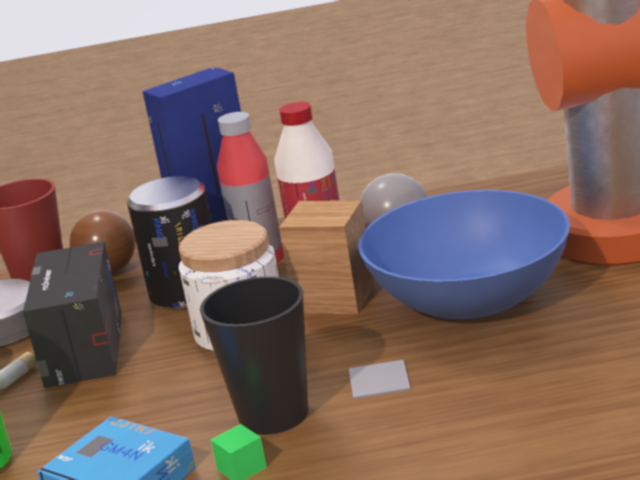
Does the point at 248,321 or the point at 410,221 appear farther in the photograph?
the point at 410,221

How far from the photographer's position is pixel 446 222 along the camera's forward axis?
4.076ft

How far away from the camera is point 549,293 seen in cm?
116.9

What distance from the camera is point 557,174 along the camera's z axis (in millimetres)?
1408

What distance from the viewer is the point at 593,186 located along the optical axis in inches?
47.17

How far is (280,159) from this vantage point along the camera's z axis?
1242mm

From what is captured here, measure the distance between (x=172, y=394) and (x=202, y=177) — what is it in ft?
0.907

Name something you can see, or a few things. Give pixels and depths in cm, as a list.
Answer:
- cup [28,224]: 129.3 cm
- cube [238,453]: 96.8 cm

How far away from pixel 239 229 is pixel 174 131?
0.164 meters

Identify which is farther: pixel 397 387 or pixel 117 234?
pixel 117 234

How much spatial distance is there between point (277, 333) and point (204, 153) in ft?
1.186

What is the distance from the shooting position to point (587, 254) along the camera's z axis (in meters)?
1.199

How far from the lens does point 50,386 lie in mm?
1151

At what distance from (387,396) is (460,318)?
4.67 inches

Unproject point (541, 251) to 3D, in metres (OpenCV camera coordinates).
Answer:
(0.200, 0.010, 1.187)

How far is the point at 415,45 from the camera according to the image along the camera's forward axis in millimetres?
4908

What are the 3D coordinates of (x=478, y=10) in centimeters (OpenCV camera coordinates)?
(62.7, -90.7, 521.0)
